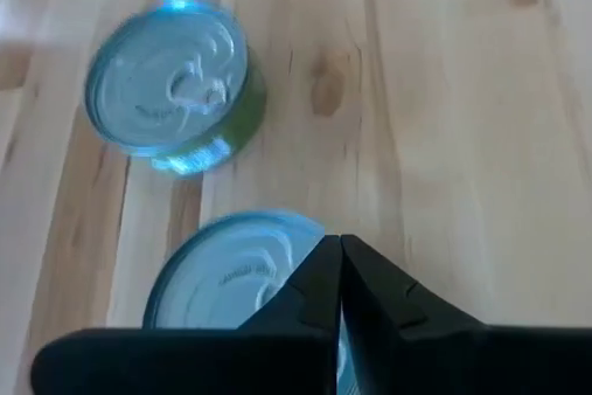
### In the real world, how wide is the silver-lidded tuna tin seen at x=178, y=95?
Around 8.1 centimeters.

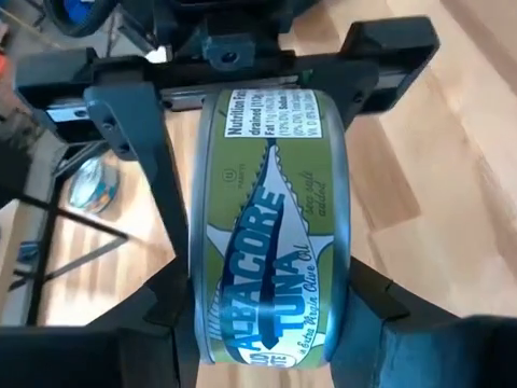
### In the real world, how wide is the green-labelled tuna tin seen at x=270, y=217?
Around 3.5 centimeters.

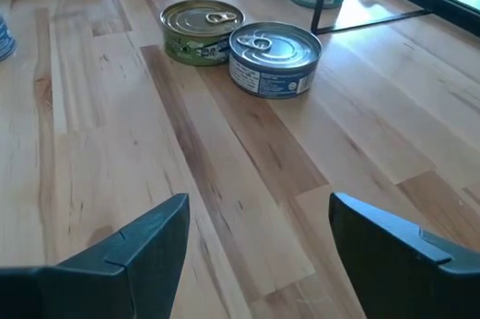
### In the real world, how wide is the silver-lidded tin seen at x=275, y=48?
Around 7.8 centimeters.

